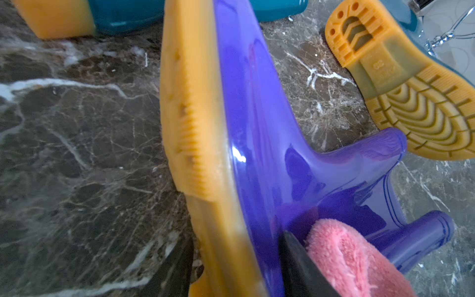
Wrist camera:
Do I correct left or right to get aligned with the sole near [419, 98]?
Right
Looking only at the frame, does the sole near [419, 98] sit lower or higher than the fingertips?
Higher
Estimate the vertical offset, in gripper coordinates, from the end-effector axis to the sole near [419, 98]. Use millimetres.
Up by 48 millimetres
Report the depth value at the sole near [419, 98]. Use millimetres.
199 millimetres
